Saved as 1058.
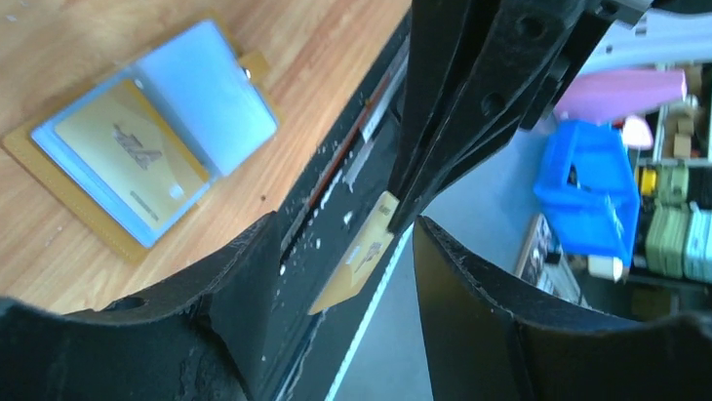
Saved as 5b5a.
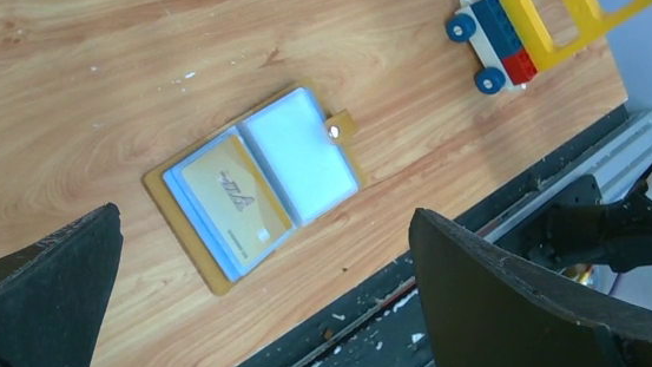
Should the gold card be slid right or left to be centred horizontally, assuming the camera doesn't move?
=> right
